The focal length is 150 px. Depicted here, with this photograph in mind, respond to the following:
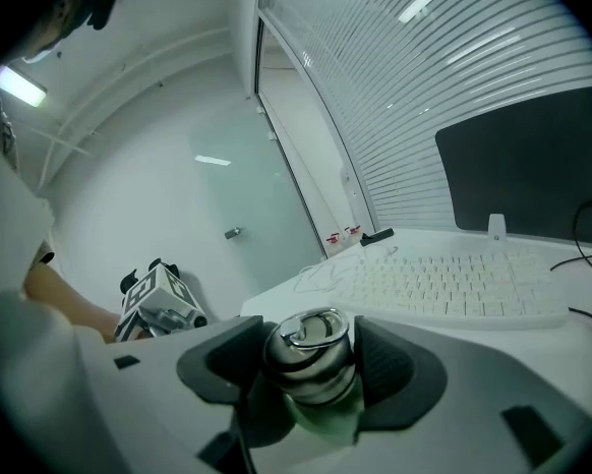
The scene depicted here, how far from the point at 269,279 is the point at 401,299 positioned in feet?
5.273

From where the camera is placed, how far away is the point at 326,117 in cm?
59.3

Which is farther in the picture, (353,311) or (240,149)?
(240,149)

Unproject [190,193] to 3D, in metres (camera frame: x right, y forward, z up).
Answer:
(-1.125, 1.459, 0.465)

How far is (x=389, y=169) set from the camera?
0.460 metres

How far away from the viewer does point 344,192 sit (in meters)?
1.993

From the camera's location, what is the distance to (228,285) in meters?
1.627

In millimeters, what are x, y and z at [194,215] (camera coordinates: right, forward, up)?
(-1082, 1495, 239)

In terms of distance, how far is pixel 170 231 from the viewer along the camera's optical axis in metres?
1.471

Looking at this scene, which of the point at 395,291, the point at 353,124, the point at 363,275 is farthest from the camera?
the point at 353,124

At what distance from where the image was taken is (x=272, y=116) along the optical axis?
1518mm

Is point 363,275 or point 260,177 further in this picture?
point 260,177

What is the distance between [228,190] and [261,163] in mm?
444

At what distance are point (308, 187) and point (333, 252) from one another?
84.5cm

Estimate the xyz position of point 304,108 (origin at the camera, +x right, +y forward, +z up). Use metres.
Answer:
(0.094, 1.786, 1.786)

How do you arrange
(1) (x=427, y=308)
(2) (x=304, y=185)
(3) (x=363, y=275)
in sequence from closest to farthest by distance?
1. (1) (x=427, y=308)
2. (3) (x=363, y=275)
3. (2) (x=304, y=185)

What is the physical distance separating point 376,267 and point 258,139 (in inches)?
66.24

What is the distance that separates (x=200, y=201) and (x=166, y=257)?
77.1 centimetres

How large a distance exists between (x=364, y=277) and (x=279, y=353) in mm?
243

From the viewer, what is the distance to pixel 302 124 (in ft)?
5.905

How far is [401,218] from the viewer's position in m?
0.498

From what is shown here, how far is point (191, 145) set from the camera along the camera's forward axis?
4.541 feet

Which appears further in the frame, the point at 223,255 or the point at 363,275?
the point at 223,255
